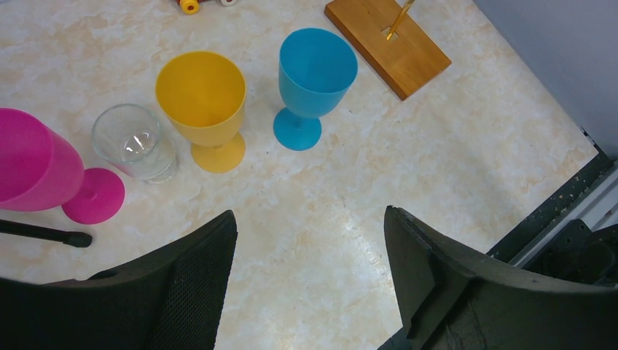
Measuring sideways from the pink goblet, which edge of the frame, right or left, could a ruler reach in the shortest distance? -> left
If this photo were cropped to just its left half, would most of the yellow cup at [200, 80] survive the crop? -> yes
If a vertical crop line were drawn between the pink goblet and the yellow cup, which side, left or right, should you keep to retain the yellow cup? -> right
